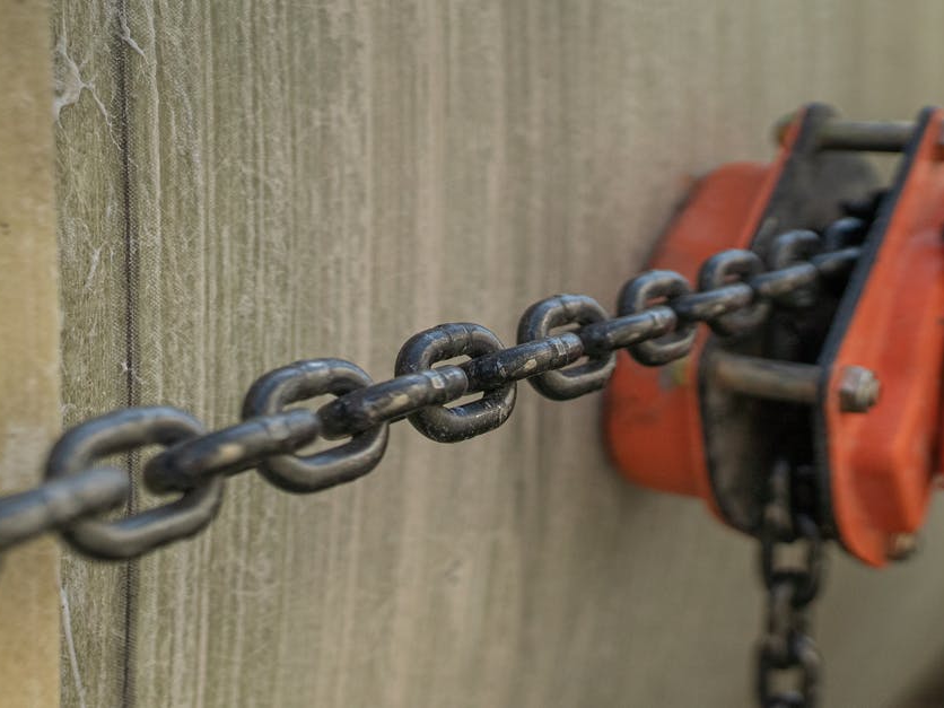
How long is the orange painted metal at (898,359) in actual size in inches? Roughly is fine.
From one end to the other, the orange painted metal at (898,359) is roughly 6 inches.
